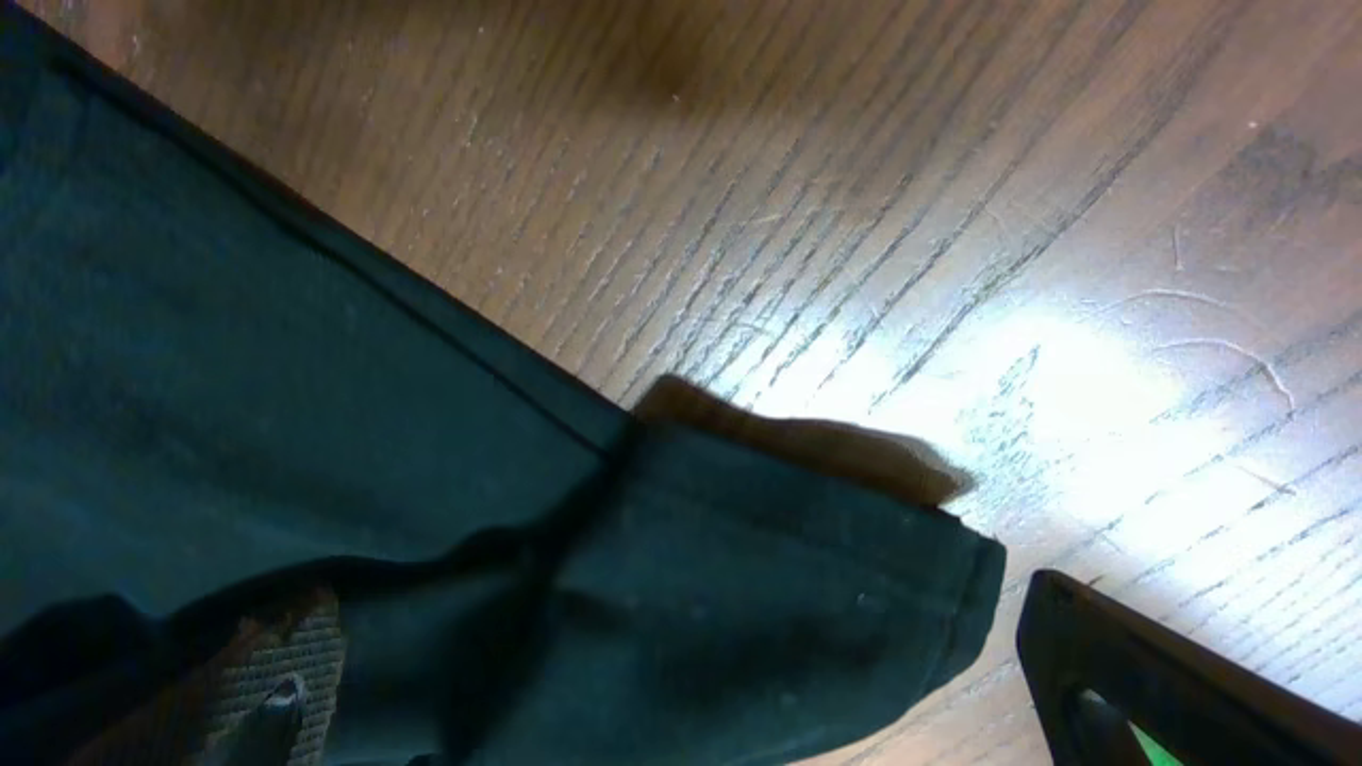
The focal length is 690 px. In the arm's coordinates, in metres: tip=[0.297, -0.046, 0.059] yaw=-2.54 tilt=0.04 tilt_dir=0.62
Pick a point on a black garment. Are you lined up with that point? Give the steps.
Black garment: pixel (677, 605)
Spot straight below the gripper: (689, 397)
Offset right in the image ≈ -0.001 m
Offset up in the image ≈ -0.046 m
Image right, in the arm's axes = (cos(yaw), sin(yaw)) = (cos(-2.54), sin(-2.54)) = (-0.824, -0.566)
Image up, in the arm's axes = (-sin(yaw), cos(yaw)) = (0.566, -0.824)
Move = offset right × image right + offset up × image up = -0.001 × (-0.824, -0.566) + (-0.046) × (0.566, -0.824) = (-0.025, 0.038) m
New position = tip + move = (0.297, -0.046) + (-0.025, 0.038) = (0.272, -0.008) m
Distance to move = √((-0.025)² + 0.038²) = 0.045 m
Lined up (within 0.02 m)? 0.045 ≥ 0.02, so no
